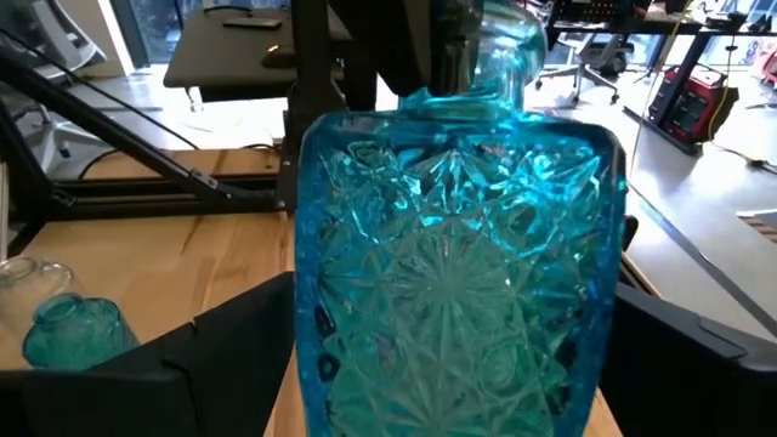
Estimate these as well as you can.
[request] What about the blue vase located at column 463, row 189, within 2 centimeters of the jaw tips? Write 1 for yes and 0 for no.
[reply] 0
